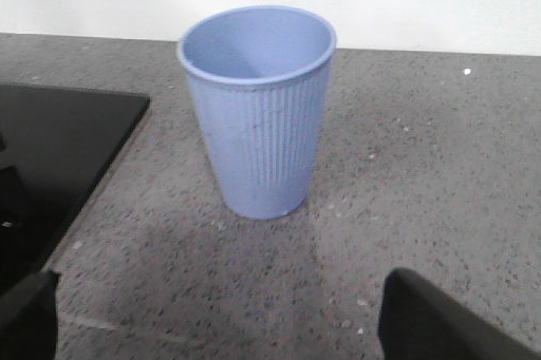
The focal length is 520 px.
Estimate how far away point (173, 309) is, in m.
0.276
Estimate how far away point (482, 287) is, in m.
0.267
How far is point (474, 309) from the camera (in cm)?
25.8
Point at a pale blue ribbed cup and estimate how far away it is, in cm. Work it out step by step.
Position in the image: (256, 61)
Edges: (227, 204), (264, 6)
Span in pixels = √((264 − 227)² + (204 − 6)²) = 201 px
Actual span ≈ 12.0 cm
Depth = focal length × actual span / span in pixels = 520 × 12.0 / 201 = 31.0 cm
